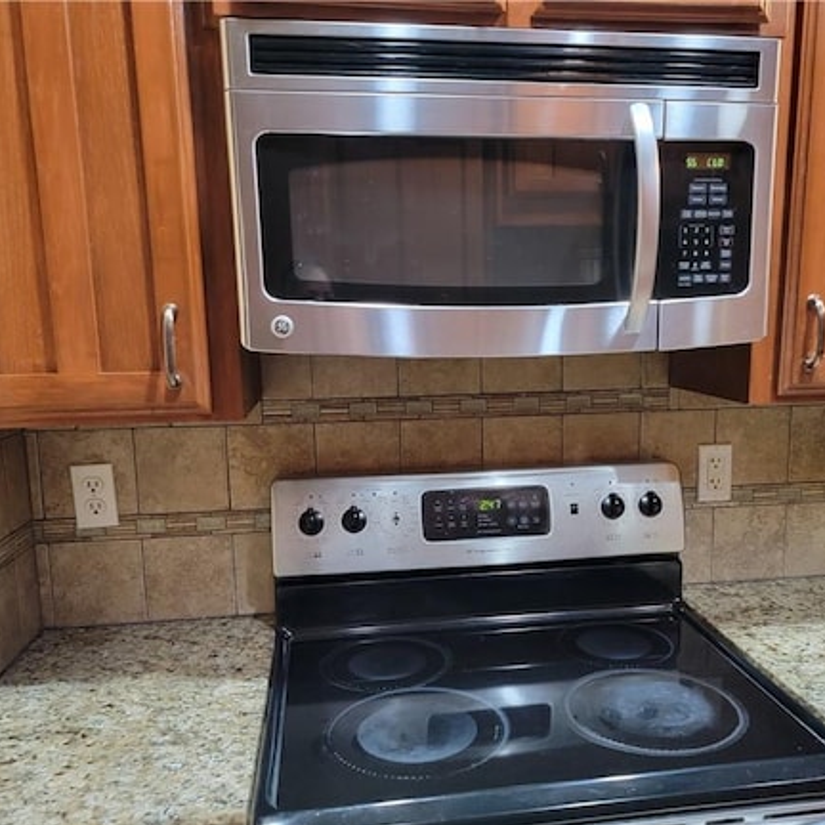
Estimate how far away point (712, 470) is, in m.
1.608
